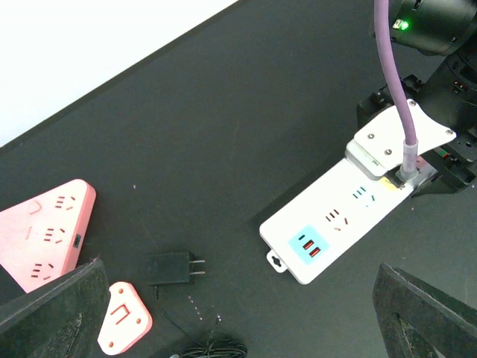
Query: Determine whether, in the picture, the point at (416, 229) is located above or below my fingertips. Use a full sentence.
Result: The point at (416, 229) appears above the fingertips in the picture.
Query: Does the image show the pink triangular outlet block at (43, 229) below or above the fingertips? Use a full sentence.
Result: In the image, the pink triangular outlet block at (43, 229) is above the fingertips.
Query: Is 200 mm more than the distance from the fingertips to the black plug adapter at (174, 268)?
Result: no
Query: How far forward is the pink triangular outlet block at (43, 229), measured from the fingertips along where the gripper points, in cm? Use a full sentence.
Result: To be level with the pink triangular outlet block at (43, 229), the gripper must still advance 21.6 cm.
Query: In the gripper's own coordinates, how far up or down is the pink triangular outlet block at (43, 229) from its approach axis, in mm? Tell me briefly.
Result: It's 133 mm down.
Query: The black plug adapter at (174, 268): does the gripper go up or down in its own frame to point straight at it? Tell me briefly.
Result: It's down in the gripper's frame.
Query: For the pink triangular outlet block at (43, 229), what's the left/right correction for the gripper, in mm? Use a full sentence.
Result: I need to move sideways to line up with the pink triangular outlet block at (43, 229), and the move is 241 mm left.
